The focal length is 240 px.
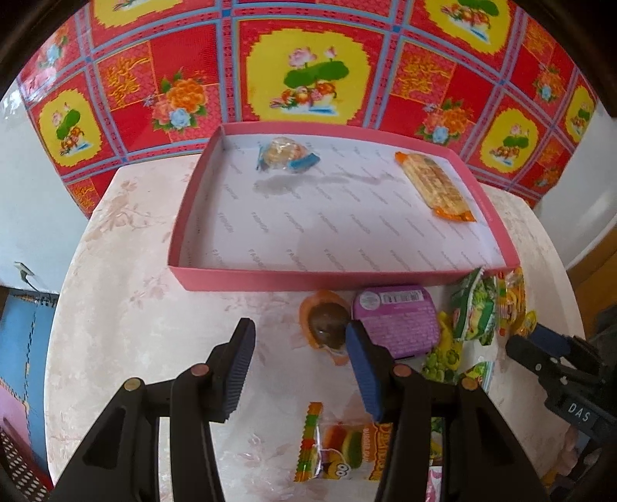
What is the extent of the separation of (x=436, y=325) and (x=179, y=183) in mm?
247

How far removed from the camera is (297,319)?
143mm

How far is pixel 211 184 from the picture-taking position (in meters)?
0.19

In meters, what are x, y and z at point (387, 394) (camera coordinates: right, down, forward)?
(0.030, 0.044, 0.066)

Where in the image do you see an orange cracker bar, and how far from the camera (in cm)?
[435, 185], 19.6 cm

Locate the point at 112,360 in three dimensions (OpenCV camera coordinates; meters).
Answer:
(-0.126, 0.066, 0.112)

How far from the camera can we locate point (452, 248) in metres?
0.18

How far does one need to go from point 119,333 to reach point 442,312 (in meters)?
0.22

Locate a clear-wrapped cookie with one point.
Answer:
[285,155]

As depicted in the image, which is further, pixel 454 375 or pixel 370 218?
pixel 370 218

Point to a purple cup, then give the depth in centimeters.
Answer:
(397, 320), 12.9 centimeters

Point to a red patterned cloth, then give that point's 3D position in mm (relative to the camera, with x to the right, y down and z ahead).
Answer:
(308, 77), at (9, -174, 170)

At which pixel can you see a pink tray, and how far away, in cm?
(308, 278), 13.2 cm

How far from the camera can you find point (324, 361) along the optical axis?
130 millimetres

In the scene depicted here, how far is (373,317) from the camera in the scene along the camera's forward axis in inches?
5.13

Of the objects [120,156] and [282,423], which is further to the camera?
[120,156]

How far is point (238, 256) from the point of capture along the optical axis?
6.38 inches

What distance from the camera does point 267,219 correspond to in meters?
0.18

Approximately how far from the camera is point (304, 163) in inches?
8.07

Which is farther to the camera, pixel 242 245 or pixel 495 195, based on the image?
pixel 495 195

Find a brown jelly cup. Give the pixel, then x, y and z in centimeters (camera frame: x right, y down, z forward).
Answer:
(326, 322), at (1.6, 3.3, 12.9)

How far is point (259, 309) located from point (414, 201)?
0.18m

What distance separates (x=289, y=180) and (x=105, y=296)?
18.5 cm
